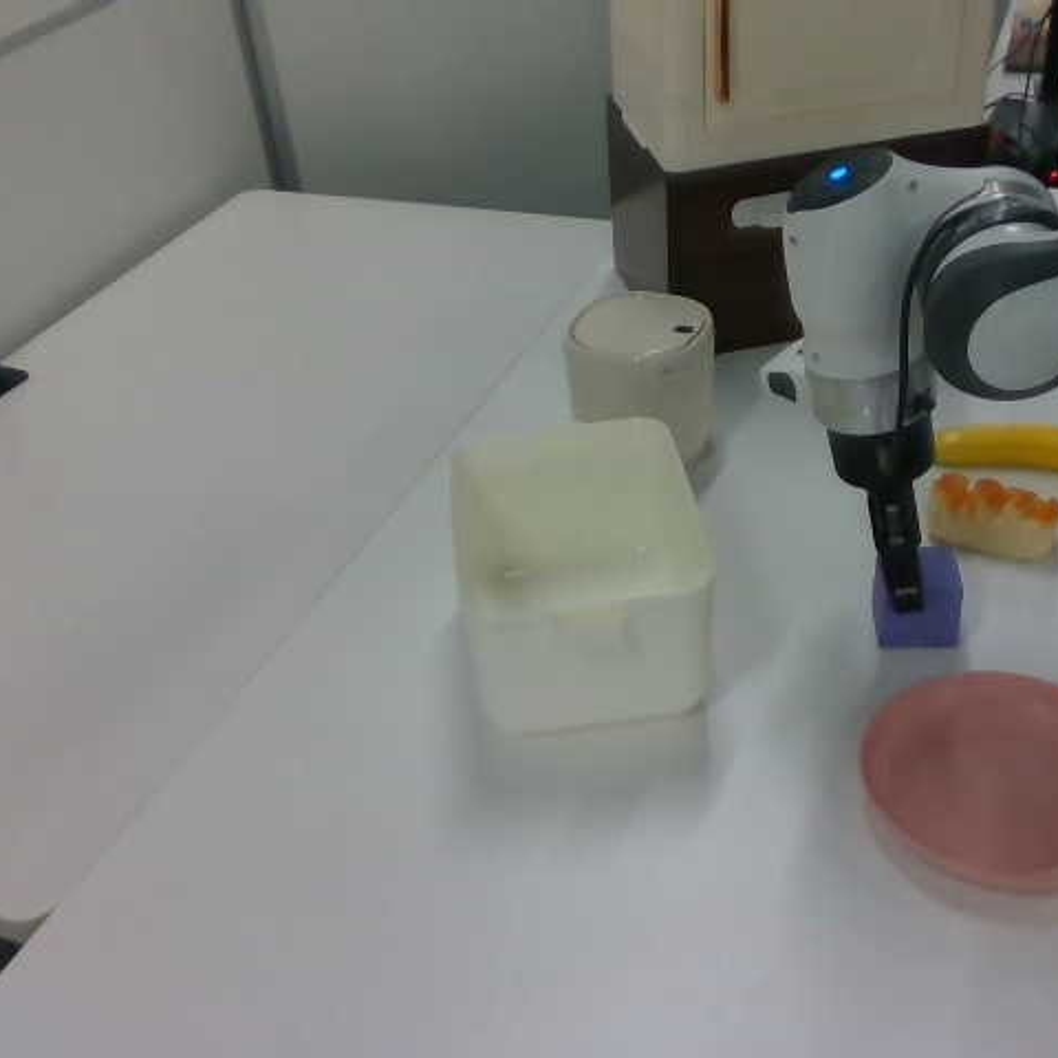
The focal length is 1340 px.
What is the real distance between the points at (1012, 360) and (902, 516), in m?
0.21
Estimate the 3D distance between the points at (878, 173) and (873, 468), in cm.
21.4
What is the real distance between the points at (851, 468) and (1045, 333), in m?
0.21
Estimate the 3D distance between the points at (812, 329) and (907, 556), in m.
0.18
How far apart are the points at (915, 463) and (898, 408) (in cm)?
5.7
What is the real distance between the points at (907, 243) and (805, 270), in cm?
6.5
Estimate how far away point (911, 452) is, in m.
0.94
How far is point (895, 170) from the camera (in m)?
0.84
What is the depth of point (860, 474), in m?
0.96
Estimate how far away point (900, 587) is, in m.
0.99
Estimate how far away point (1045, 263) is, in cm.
76.2
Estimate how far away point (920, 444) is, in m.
0.95
